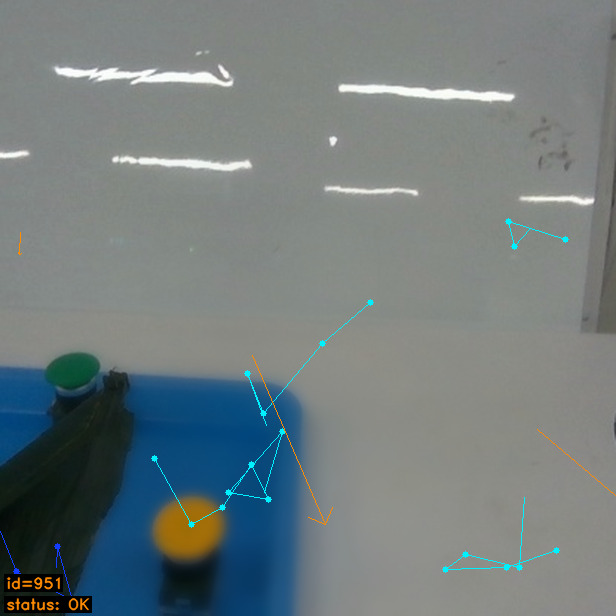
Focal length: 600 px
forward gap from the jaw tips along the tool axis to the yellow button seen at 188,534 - 12.9 centimeters
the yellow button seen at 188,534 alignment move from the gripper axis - left by 8.2 centimeters, down by 21.0 centimeters
